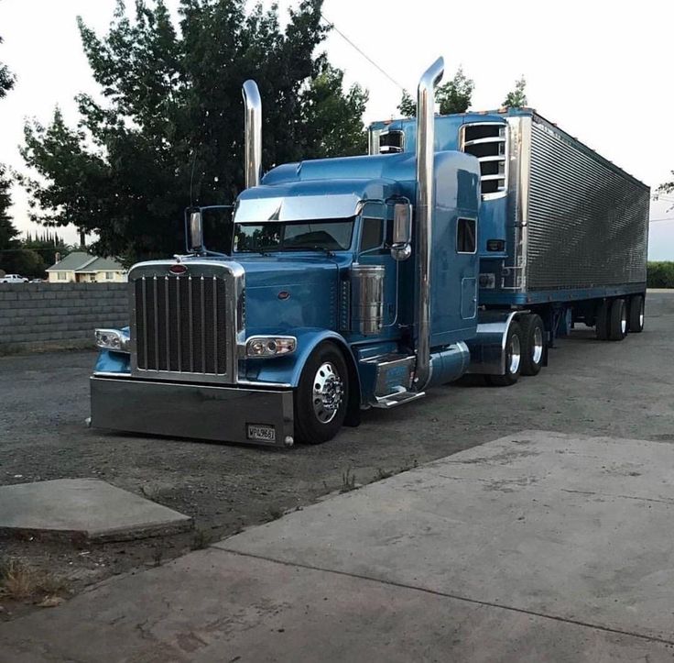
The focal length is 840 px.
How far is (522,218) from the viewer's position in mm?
12734

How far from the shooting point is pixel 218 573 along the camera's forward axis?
181 inches

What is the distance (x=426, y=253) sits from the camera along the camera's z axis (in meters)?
9.79

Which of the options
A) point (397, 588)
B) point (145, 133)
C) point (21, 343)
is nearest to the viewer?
point (397, 588)

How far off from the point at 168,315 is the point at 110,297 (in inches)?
486

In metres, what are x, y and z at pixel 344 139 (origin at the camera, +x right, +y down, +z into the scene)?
(0.26, -6.41, 28.09)

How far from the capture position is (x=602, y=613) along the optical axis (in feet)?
13.4

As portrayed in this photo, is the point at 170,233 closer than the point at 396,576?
No

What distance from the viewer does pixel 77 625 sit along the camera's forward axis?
12.9ft

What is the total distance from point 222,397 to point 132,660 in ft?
14.7

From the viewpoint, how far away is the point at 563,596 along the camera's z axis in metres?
4.28

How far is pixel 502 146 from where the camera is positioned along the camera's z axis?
497 inches

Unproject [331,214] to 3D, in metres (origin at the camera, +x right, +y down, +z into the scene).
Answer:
(-0.06, -1.30, 9.31)

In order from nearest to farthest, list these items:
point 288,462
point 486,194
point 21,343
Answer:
point 288,462 < point 486,194 < point 21,343

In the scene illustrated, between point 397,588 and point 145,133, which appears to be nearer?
point 397,588

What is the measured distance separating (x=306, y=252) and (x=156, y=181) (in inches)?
460

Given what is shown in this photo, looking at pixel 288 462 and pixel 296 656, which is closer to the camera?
pixel 296 656

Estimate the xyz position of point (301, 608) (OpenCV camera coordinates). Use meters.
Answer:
(-0.17, 1.36, 4.12)

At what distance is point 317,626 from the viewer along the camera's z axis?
3.91 m

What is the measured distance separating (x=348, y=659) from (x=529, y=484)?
3.32m

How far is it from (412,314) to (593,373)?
18.6 feet

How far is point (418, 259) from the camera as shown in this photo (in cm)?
982

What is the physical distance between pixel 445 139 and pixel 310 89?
11.2 meters
